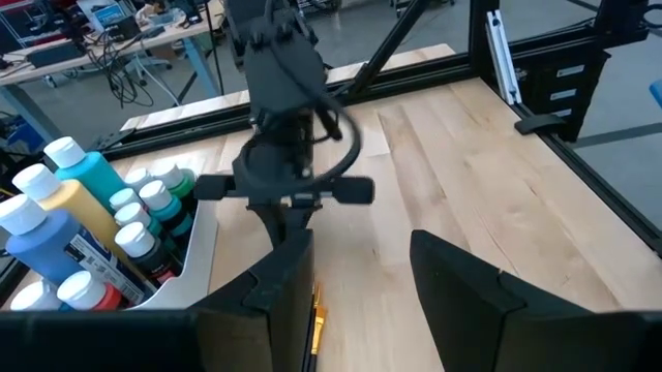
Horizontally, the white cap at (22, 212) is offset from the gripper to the left.
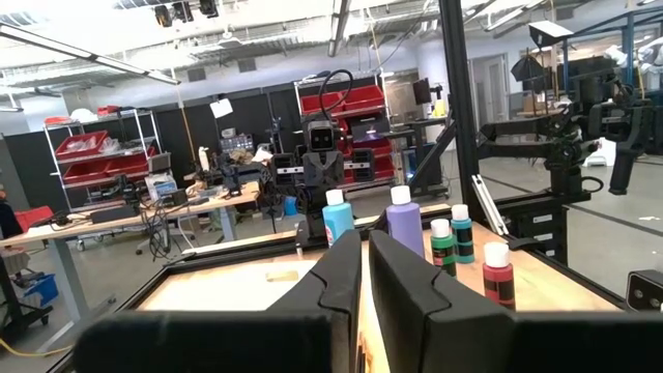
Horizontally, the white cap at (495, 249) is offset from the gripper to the right.
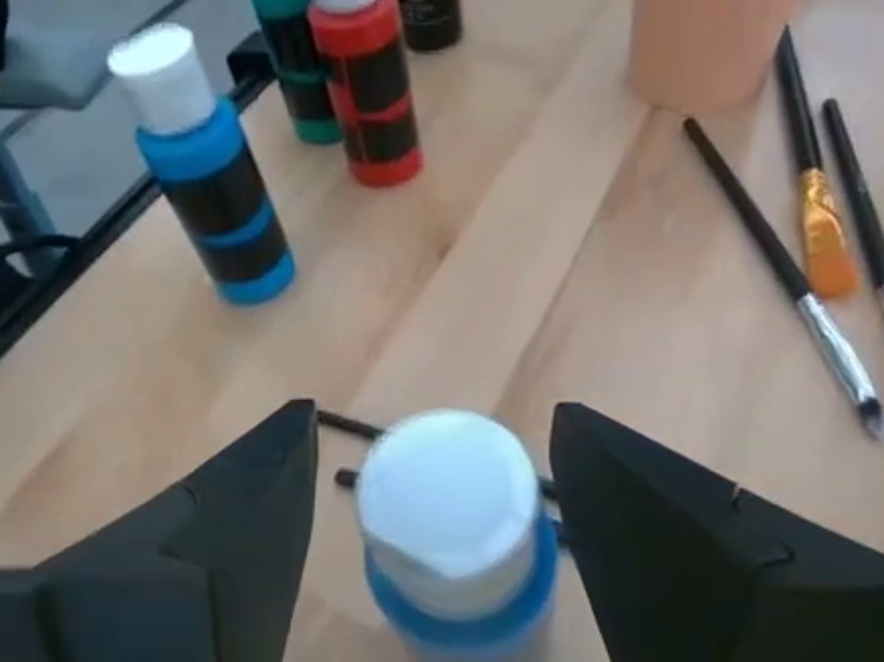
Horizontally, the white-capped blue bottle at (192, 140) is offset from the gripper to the left.
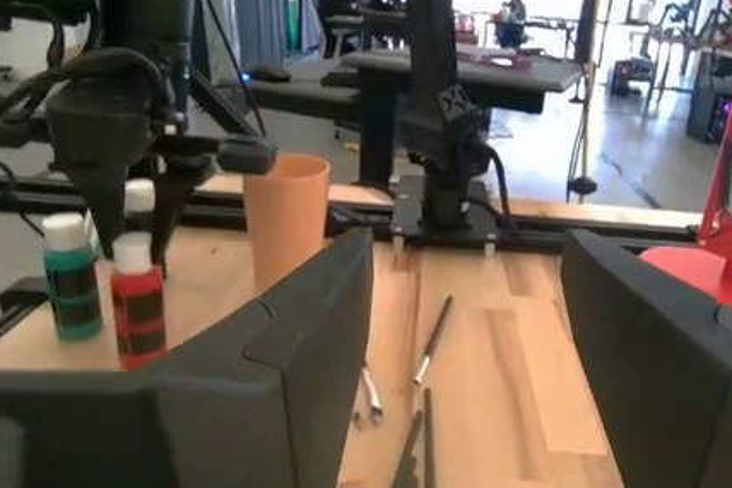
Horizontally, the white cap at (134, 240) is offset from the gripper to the left.
